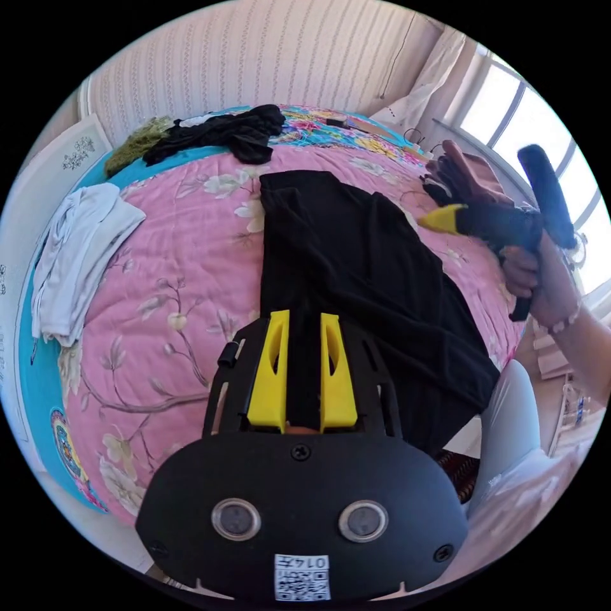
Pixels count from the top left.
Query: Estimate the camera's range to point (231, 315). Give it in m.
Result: 0.189 metres
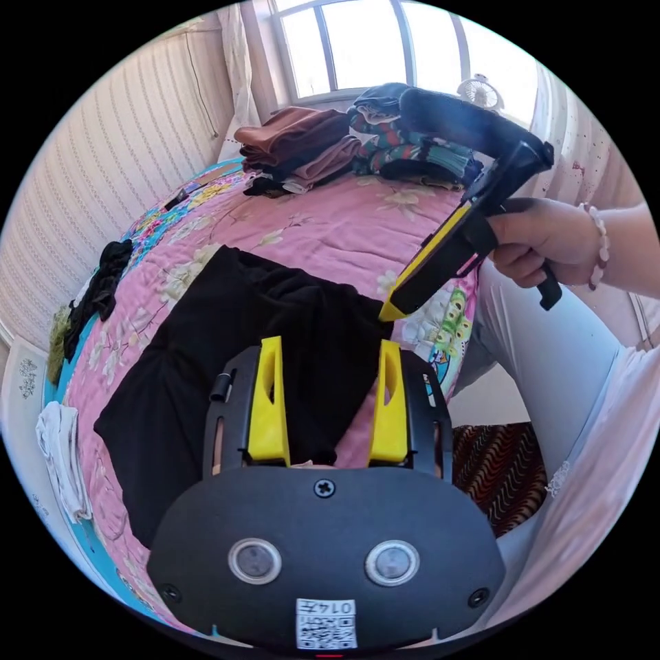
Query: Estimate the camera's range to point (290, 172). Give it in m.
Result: 0.343 metres
